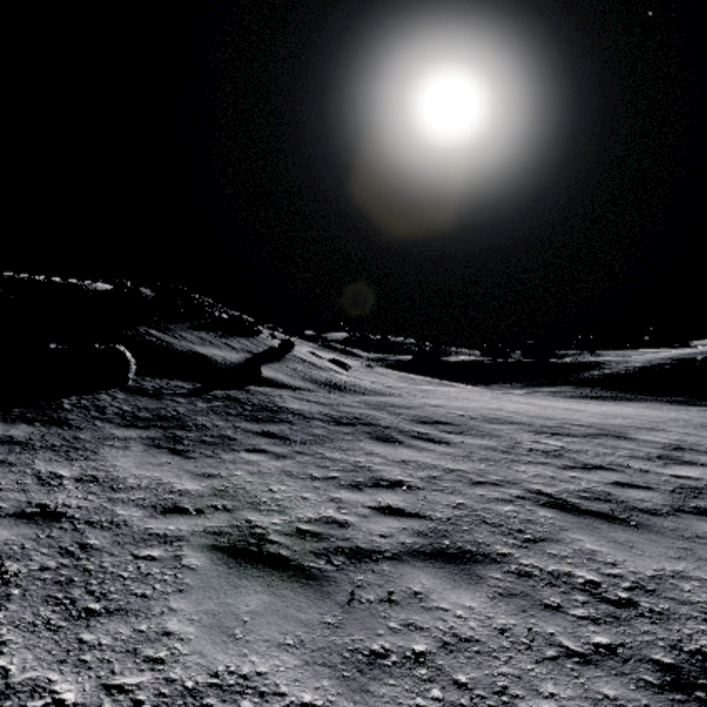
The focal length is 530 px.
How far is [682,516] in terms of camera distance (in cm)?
675

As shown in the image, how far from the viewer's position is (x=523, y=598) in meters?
4.30

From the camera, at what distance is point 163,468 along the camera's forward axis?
23.3 feet

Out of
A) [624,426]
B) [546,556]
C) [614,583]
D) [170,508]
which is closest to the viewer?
[614,583]

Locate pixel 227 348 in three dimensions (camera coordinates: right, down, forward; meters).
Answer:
(-4.54, -0.11, 18.81)

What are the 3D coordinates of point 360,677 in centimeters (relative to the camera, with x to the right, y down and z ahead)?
(3, 193, 315)

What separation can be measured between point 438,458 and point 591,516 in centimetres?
290

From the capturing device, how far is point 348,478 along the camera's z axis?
729cm

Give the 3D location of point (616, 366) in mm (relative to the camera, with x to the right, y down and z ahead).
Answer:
(12857, 753, 26662)

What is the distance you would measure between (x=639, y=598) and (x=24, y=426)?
337 inches

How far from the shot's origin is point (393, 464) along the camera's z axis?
8.23 metres

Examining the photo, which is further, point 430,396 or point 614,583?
point 430,396

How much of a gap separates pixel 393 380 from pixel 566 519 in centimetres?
1696

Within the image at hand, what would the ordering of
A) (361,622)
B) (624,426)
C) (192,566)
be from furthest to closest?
1. (624,426)
2. (192,566)
3. (361,622)

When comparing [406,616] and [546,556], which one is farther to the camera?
[546,556]

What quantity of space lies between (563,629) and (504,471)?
4.54 metres

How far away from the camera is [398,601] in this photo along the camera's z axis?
160 inches

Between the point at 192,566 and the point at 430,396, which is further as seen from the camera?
the point at 430,396

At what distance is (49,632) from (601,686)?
3.43 m

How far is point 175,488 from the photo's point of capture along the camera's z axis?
628 centimetres

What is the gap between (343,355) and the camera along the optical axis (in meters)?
32.7

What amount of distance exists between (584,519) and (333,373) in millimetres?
13531

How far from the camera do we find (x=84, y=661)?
3.06 metres
